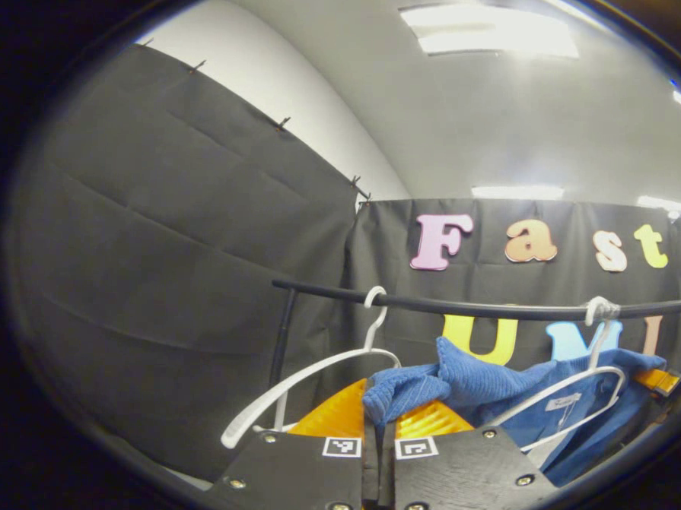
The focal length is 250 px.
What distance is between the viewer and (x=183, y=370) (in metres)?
0.664

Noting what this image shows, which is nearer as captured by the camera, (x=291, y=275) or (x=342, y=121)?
(x=291, y=275)

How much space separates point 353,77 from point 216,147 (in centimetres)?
153.9

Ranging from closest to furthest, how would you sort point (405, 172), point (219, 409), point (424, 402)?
point (424, 402) < point (219, 409) < point (405, 172)

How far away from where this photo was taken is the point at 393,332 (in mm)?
960

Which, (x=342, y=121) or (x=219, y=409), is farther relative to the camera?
(x=342, y=121)

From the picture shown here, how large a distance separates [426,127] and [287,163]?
1570 mm

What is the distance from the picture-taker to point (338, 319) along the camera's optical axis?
1087 millimetres

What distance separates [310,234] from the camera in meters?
1.197

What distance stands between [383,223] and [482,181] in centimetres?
186.5

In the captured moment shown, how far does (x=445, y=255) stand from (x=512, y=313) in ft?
2.887

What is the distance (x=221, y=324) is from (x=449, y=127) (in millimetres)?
2400

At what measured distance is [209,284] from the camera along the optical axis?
0.811 meters

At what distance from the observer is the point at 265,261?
1.004 m

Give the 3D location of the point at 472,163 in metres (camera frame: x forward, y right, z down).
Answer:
(2.130, 1.363, -1.112)

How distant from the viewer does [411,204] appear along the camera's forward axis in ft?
4.241

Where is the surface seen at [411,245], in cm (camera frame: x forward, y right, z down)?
(114.7, 34.4, -5.1)

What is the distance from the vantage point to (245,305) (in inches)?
35.68

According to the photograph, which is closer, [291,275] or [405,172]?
[291,275]

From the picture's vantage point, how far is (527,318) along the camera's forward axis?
0.196 metres

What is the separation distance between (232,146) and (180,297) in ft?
2.455

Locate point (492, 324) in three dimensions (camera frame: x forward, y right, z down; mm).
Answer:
(771, 579, 315)

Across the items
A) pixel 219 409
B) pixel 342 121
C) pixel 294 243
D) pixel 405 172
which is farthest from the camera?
pixel 405 172
